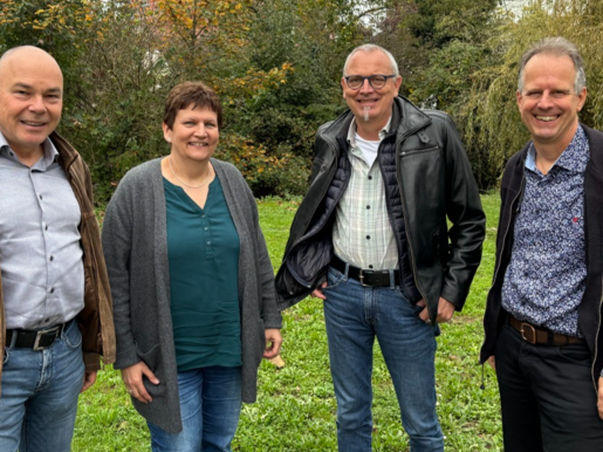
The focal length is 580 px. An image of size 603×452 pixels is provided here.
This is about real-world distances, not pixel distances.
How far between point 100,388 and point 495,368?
3.19 m

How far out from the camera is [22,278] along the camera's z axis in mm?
2103

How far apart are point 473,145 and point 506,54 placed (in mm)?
4266

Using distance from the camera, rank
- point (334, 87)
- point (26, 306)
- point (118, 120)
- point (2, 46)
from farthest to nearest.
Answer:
point (334, 87) → point (118, 120) → point (2, 46) → point (26, 306)

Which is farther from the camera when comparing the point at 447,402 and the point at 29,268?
the point at 447,402

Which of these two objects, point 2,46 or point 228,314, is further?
point 2,46

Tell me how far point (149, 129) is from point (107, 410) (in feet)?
28.5

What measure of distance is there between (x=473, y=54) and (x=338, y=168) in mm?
17935

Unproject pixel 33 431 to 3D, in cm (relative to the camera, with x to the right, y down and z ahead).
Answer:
(-110, 84, 232)

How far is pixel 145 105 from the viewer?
1199 centimetres

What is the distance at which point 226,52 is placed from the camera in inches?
518

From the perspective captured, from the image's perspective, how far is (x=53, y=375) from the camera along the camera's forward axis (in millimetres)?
2239

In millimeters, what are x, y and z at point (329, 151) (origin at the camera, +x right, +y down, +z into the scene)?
(146, -390, 3041)

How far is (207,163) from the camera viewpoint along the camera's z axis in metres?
2.71

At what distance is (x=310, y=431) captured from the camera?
3950 millimetres

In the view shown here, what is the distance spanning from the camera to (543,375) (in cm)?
235

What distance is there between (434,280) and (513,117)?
37.3 ft

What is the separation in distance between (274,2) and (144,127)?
9.47 meters

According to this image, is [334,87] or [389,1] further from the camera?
[389,1]

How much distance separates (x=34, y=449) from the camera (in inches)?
91.9

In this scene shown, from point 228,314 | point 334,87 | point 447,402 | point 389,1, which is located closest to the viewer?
point 228,314

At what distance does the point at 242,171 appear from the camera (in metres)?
14.6

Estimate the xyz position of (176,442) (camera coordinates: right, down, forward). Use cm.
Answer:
(-56, 97, 256)
